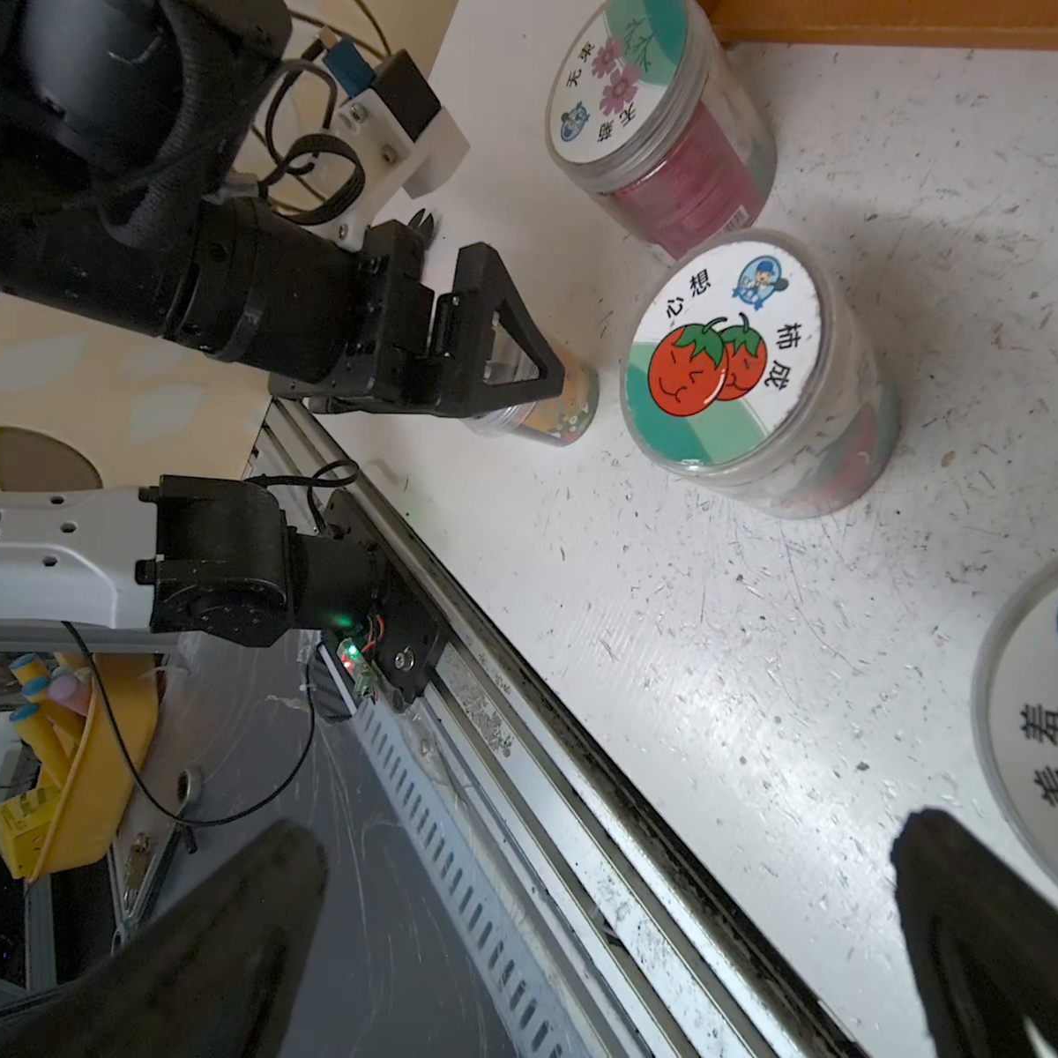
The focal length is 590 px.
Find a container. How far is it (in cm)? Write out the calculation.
Pixel: (661, 141)
Edge pixels: (568, 175), (736, 80)
Apparent span = √((736 - 568)² + (175 - 80)²) = 193 px
Actual span ≈ 8.2 cm
Distance from the camera = focal length × actual span / apparent span = 590 × 8.2 / 193 = 25.1 cm
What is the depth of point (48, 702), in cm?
69.4
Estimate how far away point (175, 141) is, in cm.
16.1
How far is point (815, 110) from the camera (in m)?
0.29
